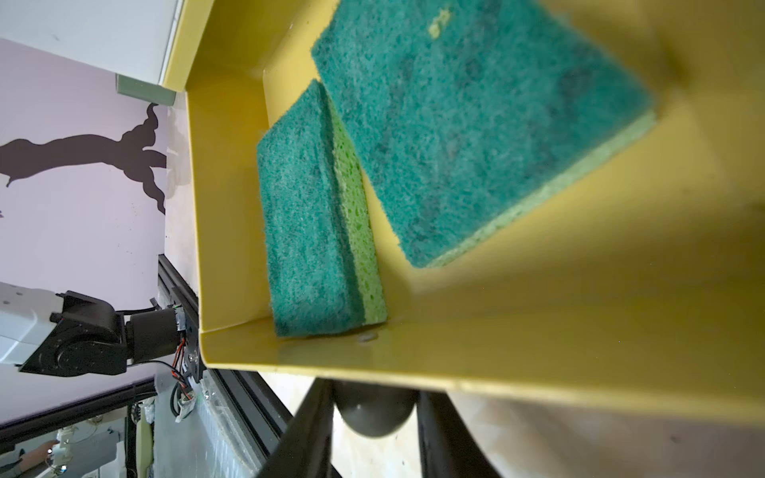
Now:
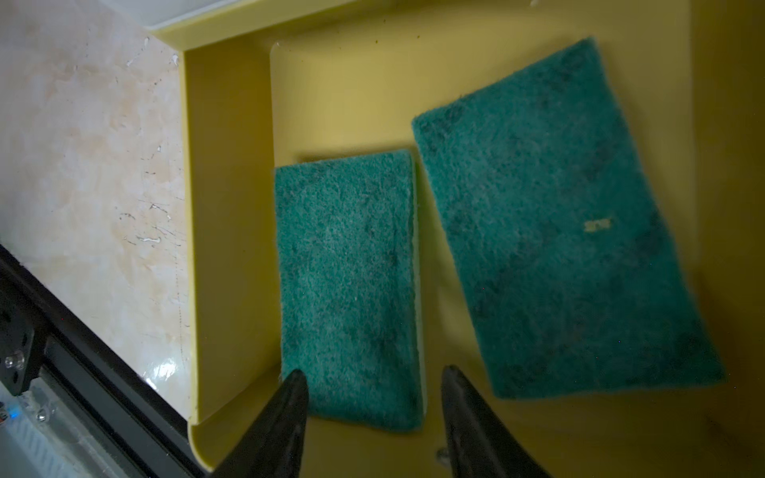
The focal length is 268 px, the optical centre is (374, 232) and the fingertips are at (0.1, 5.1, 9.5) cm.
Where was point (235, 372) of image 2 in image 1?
[238, 305]
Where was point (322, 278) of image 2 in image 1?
[283, 212]
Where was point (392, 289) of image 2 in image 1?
[319, 198]
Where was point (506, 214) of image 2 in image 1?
[376, 75]
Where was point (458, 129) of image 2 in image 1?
[336, 35]
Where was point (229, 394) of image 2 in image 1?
[231, 320]
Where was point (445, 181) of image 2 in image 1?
[335, 81]
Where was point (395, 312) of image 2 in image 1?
[323, 216]
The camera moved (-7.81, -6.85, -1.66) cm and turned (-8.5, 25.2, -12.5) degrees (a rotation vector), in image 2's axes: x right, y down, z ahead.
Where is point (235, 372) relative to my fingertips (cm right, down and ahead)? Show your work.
In image 1: (238, 305)
Lens distortion: small
Without the rotation = (238, 305) rotated by (8.5, -25.2, 12.5) degrees = (22, 226)
Shift in x = 22 - 235 = -213 px
Pixels from centre = 22 - 374 = -352 px
Depth = (focal length * move right - pixels from centre * move ahead) / shift = (268 * (-7.81) - (-352) * (-1.66)) / (-213) = (-2093.08 - 584.32) / (-213) = -2677.4 / (-213) = 12.6 cm
Right of the camera ≈ -6.6 cm
Down from the camera ≈ 6.1 cm
Offset = (right, down, depth) - fingertips = (-6.6, 6.1, 12.6) - (0.1, 5.1, 9.5) = (-6.7, 1.0, 3.1) cm
If I closed now, would that point be between the fingertips? no
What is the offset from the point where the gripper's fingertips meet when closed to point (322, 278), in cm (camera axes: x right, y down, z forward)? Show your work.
In image 1: (283, 212)
Lens distortion: small
Without the rotation = (283, 212) rotated by (8.5, -25.2, 12.5) degrees = (125, 116)
Shift in x = 125 - 322 = -197 px
Pixels from centre = 125 - 374 = -249 px
Depth = (focal length * move right - pixels from centre * move ahead) / shift = (268 * (-7.81) - (-249) * (-1.66)) / (-197) = (-2093.08 - 413.34) / (-197) = -2506.42 / (-197) = 12.7 cm
Right of the camera ≈ -2.5 cm
Down from the camera ≈ 2.0 cm
Offset = (right, down, depth) - fingertips = (-2.5, 2.0, 12.7) - (0.1, 5.1, 9.5) = (-2.6, -3.1, 3.2) cm
If I closed now, would that point be between the fingertips? no
